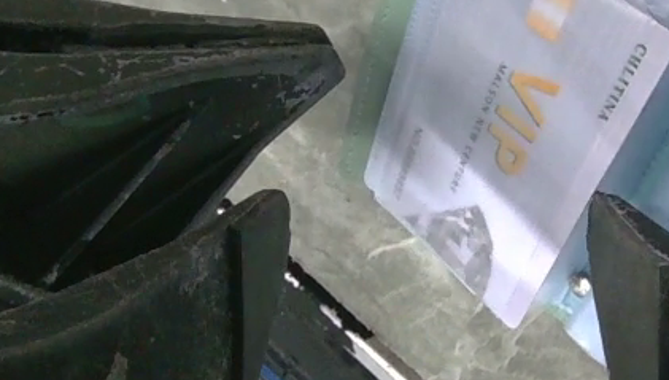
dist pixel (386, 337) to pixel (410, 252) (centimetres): 4.3
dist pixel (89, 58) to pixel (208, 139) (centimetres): 3.6
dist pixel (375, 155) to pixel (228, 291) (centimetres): 8.3
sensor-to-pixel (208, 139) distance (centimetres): 16.6
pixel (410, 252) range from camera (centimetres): 22.1
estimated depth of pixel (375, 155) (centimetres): 19.4
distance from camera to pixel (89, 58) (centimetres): 13.8
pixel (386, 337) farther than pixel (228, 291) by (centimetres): 13.0
